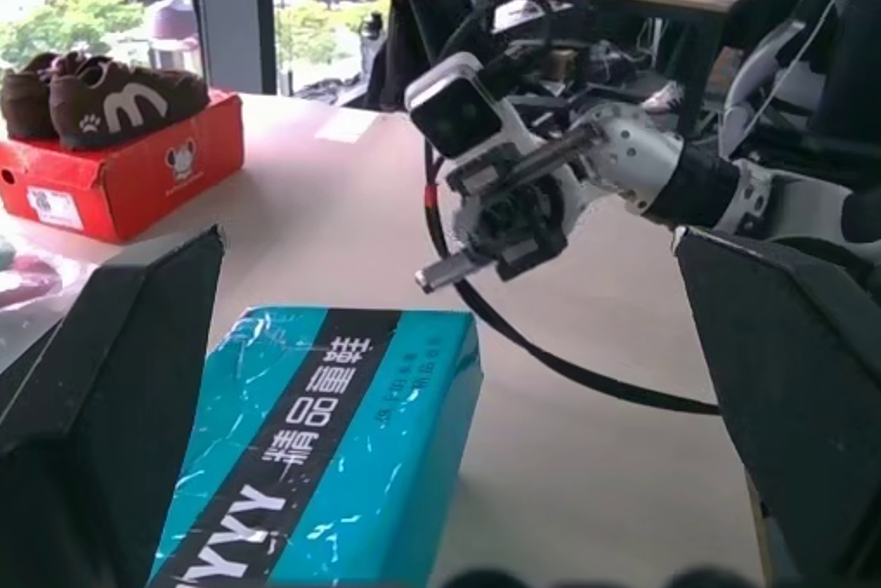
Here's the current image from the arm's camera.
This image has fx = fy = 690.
If a printed copy of the photo were rotated by 180 degrees once, where would the shoe be, left or right?
[A] left [B] right
-> [B]
Compared with the shoe, does the shoebox have more room between it and the photo's top edge?
[A] yes [B] no
-> [A]
